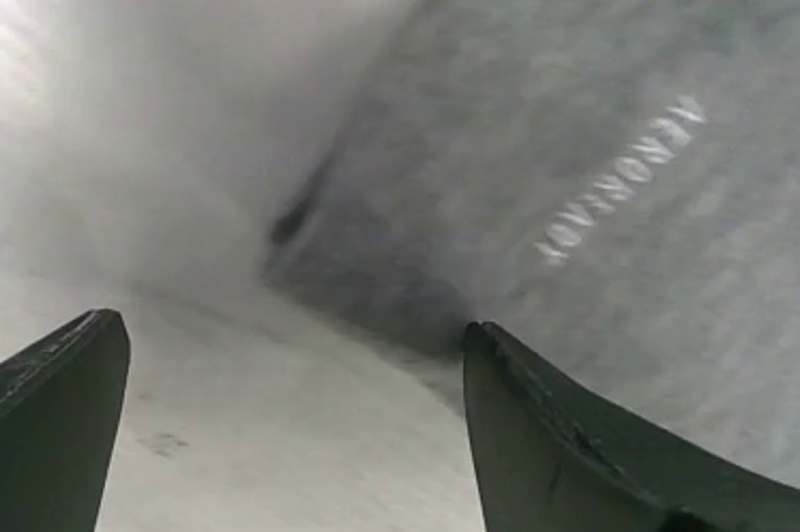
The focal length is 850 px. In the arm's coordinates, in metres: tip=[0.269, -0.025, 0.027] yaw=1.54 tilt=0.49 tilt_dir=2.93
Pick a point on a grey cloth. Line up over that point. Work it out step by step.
Grey cloth: at (683, 129)
Spot straight below the gripper: (288, 306)
Error right in the picture ≈ 0.071 m
Error up in the picture ≈ 0.033 m
Picture right, in the arm's axes = (cos(yaw), sin(yaw)) = (cos(1.54), sin(1.54)) = (0.031, 1.000)
Picture up, in the arm's axes = (-sin(yaw), cos(yaw)) = (-1.000, 0.031)
Move = error right × picture right + error up × picture up = 0.071 × (0.031, 1.000) + 0.033 × (-1.000, 0.031) = (-0.031, 0.072) m
Target = tip + move = (0.269, -0.025) + (-0.031, 0.072) = (0.238, 0.047) m
Length of the move = √((-0.031)² + 0.072²) = 0.078 m
Lined up already (within 0.02 m)? 0.078 ≥ 0.02, so no
